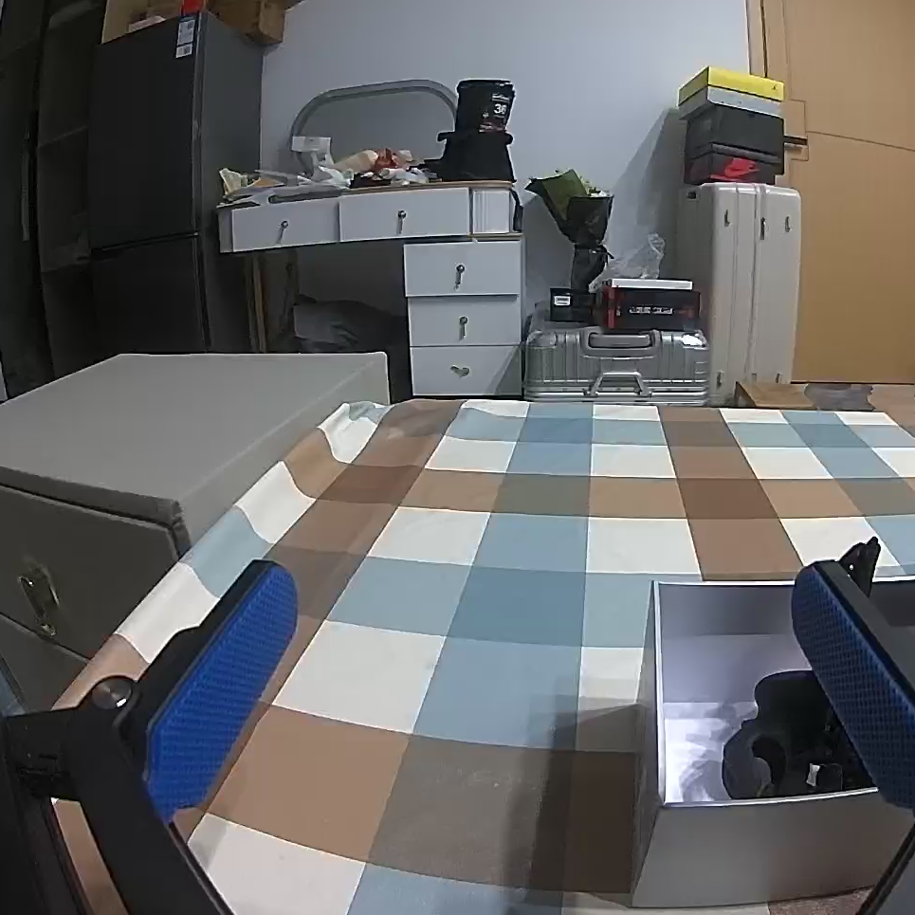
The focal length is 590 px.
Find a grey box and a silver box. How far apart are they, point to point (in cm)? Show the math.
Grey box: pixel (703, 848), depth ≈ 11.0 cm
Silver box: pixel (571, 364), depth ≈ 145.6 cm
Gap in the image plane ≈ 20.9 cm
Depth gap = 145.6 - 11.0 = 134.6 cm
Total distance = √(gap in the image plane² + depth gap²) = √(20.9² + 134.6²) = 136.2 cm
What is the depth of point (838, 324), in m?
2.129
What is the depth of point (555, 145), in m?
1.932
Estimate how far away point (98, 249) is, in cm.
156.0
